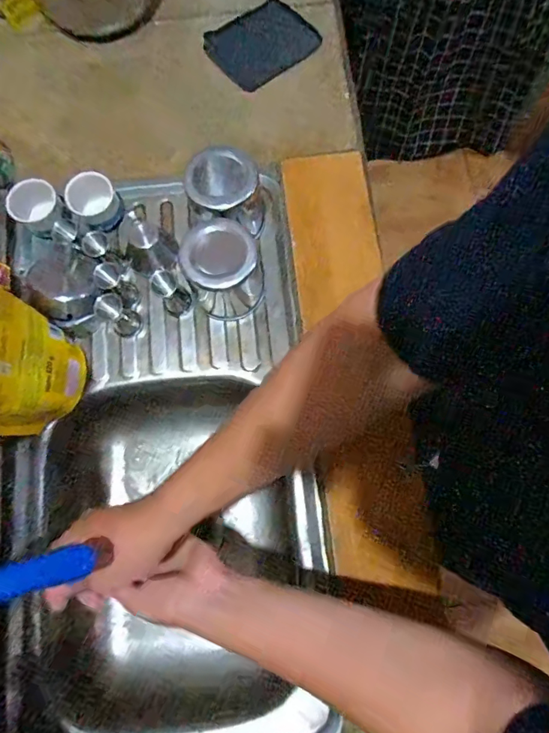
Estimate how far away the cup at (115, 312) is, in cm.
60.0
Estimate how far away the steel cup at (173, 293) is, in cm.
60.2
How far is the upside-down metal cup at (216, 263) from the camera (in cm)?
58.3
